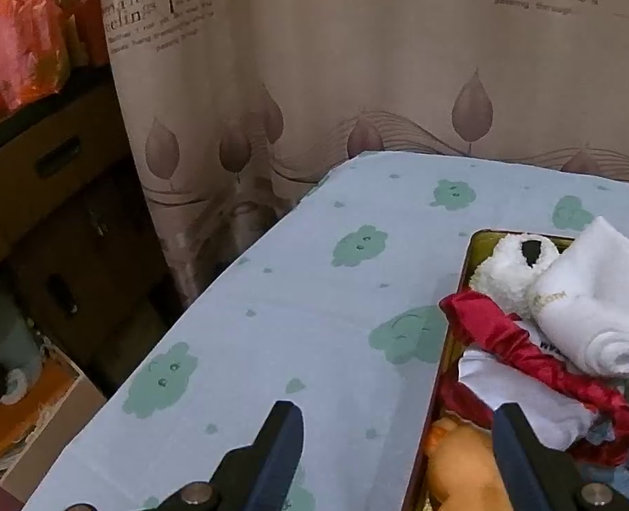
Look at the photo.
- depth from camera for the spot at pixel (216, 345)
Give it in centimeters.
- Looks like 29.7 cm.
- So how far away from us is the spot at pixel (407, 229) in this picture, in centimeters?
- The camera is 38.5 cm from the spot at pixel (407, 229).
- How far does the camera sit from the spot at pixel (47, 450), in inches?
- It's roughly 23.7 in from the lens.
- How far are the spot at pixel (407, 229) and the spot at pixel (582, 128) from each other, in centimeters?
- That's roughly 24.7 cm.
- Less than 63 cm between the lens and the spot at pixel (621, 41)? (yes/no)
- yes
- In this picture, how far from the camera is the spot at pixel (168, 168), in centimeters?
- Roughly 58.1 cm from the viewpoint.
